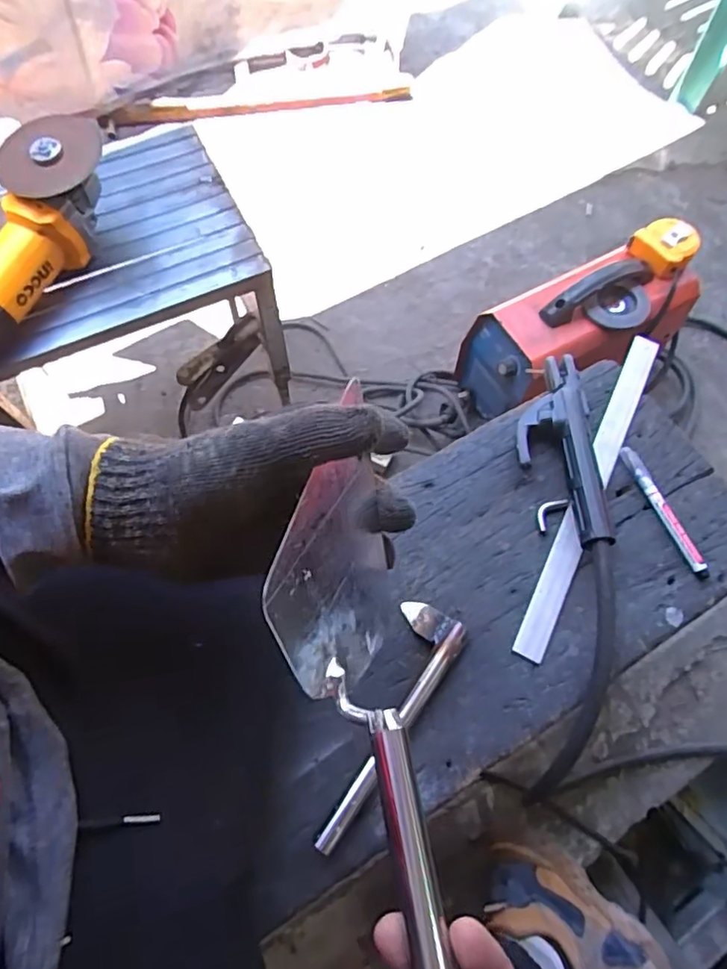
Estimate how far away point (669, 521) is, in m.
0.53
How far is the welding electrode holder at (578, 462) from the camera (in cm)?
52.9
